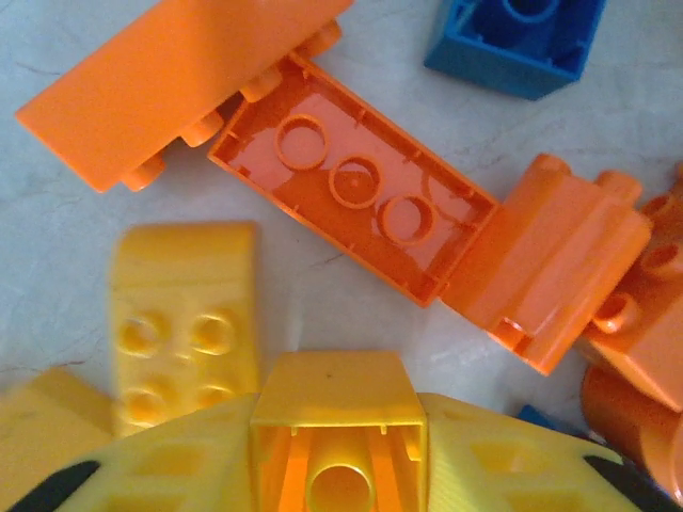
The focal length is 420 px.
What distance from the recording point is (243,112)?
3.64 inches

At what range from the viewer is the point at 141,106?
0.08 meters

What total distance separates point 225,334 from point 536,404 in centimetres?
9.1

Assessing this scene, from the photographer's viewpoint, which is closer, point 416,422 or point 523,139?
point 416,422

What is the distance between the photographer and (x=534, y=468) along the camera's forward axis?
67mm

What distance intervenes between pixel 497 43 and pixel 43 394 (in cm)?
14.5

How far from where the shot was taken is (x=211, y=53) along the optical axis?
0.08 meters

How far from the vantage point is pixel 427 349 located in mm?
118

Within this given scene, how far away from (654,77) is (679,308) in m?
0.07

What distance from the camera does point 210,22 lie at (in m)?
0.07

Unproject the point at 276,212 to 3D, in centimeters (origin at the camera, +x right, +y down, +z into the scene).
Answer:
(-1.6, -1.2, 11.2)

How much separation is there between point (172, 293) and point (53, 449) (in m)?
0.05

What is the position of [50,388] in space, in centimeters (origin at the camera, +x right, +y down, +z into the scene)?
(-7.5, 3.5, 10.9)

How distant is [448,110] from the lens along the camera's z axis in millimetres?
111

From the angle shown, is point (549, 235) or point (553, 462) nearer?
point (553, 462)

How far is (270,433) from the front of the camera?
0.08 m

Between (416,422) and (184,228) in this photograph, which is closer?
(416,422)

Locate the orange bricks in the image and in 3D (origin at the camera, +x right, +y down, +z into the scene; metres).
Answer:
[352, 203], at (0.004, -0.013, 0.102)
